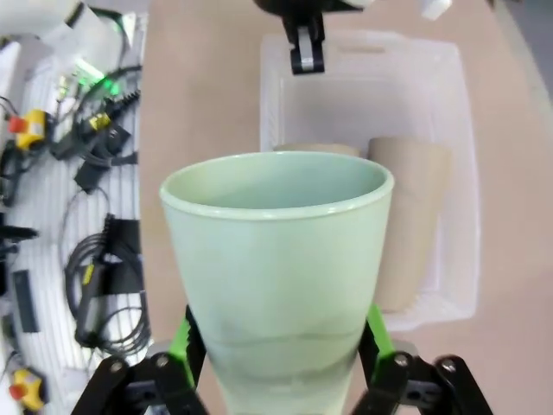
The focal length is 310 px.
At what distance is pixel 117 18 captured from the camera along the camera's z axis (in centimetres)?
58.8

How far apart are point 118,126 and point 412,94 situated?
52.7 cm

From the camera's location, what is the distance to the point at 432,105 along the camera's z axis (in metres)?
0.350

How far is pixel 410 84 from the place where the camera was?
35.3cm

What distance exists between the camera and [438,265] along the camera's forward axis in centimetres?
33.0

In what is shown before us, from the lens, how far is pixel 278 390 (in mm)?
101

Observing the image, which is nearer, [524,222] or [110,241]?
[524,222]

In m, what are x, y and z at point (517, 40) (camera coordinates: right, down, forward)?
(0.396, -0.295, 0.345)

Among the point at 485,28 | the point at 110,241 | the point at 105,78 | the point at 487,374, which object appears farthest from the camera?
the point at 105,78

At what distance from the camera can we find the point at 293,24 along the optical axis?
8.07 inches

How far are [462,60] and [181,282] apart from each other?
48.9cm

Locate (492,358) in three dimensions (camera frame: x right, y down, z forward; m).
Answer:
(0.276, 0.180, 0.307)

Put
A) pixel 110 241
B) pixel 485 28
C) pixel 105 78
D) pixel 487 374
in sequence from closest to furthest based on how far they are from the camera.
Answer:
pixel 487 374
pixel 485 28
pixel 110 241
pixel 105 78

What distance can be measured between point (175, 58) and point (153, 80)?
47 millimetres

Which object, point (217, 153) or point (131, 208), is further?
point (131, 208)

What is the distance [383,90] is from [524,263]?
291 mm

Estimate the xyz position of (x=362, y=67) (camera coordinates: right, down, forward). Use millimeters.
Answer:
(98, -176, 329)

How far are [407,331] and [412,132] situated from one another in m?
0.237

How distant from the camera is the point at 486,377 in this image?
304mm

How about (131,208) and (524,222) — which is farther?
(131,208)

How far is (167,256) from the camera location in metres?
0.371

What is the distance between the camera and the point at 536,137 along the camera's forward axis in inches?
12.90

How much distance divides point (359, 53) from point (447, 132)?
0.152 m
